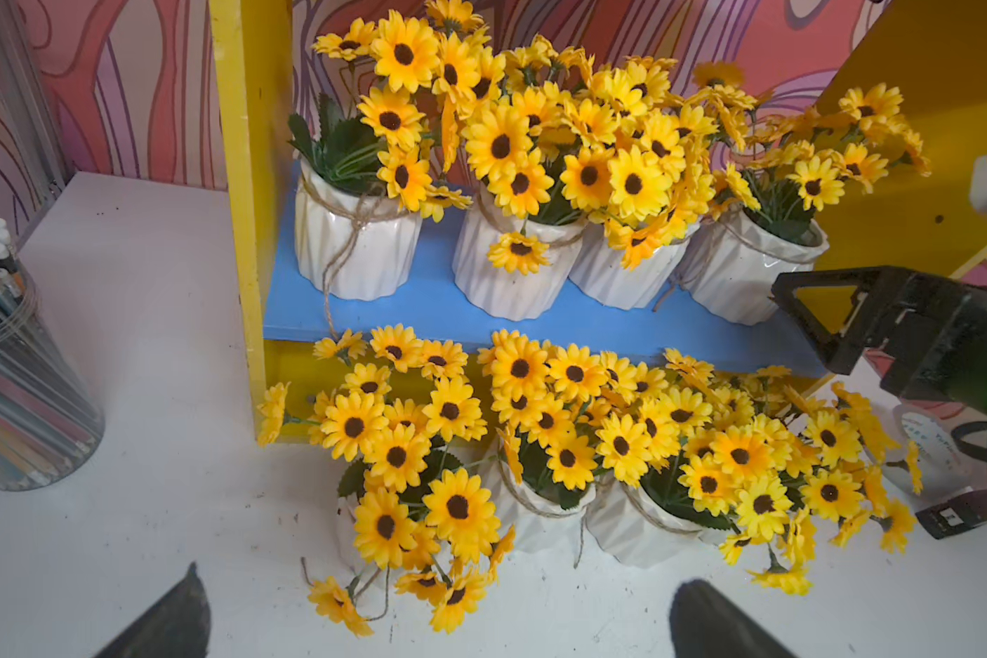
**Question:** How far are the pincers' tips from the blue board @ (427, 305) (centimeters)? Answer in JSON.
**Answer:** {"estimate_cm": 27}

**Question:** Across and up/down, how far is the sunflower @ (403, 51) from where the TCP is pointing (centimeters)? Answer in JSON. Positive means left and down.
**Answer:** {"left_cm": 2, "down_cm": -10}

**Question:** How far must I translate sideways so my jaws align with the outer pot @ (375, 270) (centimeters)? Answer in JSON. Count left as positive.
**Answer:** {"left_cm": 4}

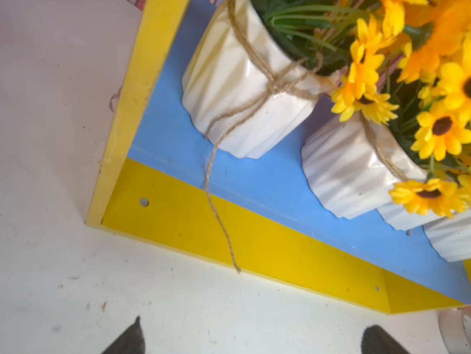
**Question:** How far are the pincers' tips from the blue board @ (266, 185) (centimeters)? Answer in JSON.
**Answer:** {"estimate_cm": 12}

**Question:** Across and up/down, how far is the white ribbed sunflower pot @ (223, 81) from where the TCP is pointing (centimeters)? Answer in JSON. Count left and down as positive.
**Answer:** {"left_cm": 2, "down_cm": -8}

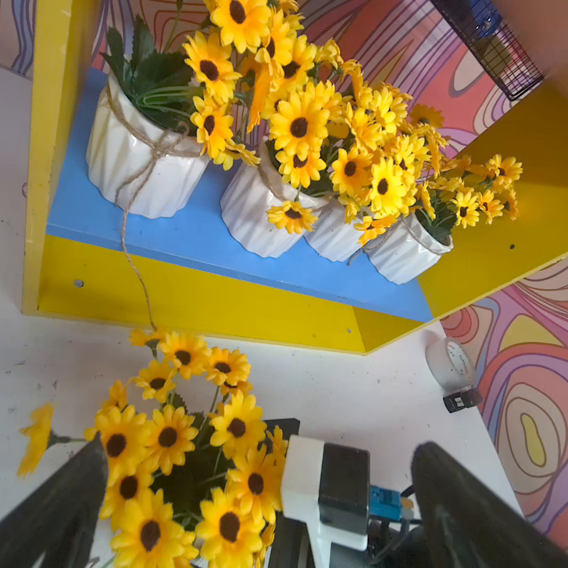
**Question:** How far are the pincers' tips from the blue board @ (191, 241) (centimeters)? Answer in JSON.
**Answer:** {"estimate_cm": 22}

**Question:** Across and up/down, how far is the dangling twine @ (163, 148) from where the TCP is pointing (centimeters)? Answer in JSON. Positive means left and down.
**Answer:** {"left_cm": 7, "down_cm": -6}

